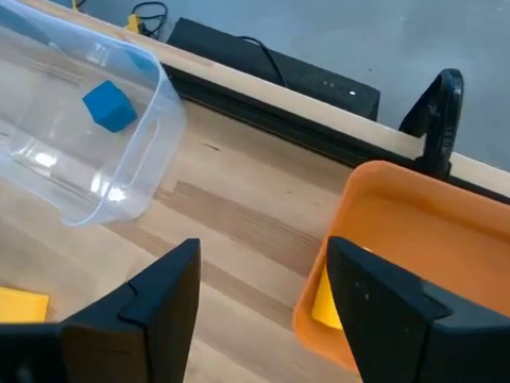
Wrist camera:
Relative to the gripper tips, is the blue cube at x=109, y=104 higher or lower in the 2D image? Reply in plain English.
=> In the 2D image, the blue cube at x=109, y=104 appears higher than the gripper tips.
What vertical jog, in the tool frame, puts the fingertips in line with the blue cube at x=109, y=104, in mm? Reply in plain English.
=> The gripper's vertical error to the blue cube at x=109, y=104, expressed in its own frame, is 21 mm up.
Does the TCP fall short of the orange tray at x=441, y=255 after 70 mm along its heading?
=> yes
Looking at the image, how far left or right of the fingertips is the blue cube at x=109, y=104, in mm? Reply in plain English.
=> The left/right displacement of the blue cube at x=109, y=104 relative to the tool tip is 122 mm left.
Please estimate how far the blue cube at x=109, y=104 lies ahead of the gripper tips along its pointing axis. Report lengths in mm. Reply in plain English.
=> Projected onto the approach axis, the distance from the fingertips to the blue cube at x=109, y=104 comes to 218 mm.
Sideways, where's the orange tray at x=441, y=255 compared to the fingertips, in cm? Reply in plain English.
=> The lateral offset of the orange tray at x=441, y=255 from the gripper fingertips is 14.9 cm right.
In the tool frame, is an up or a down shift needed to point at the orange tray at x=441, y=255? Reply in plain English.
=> To aim directly at the orange tray at x=441, y=255, the end effector must shift, in its own frame, down.
